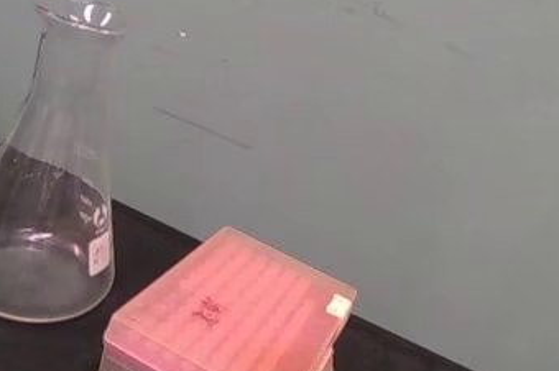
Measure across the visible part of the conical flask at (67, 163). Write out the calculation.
Physical span: about 15.3 cm
Opposite edges: (11, 320), (119, 18)
Apparent span = sqrt((119 - 11)^2 + (320 - 18)^2) = 321 px
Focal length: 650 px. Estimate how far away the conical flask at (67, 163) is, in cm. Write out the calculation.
Depth = focal length * physical span / apparent span = 650 * 15.3 / 321 = 31.0 cm
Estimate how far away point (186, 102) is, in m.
0.69
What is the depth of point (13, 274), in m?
0.31
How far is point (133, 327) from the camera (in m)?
0.26
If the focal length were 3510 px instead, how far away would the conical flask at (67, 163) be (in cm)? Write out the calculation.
Depth = focal length * physical span / apparent span = 3510 * 15.3 / 321 = 167.3 cm
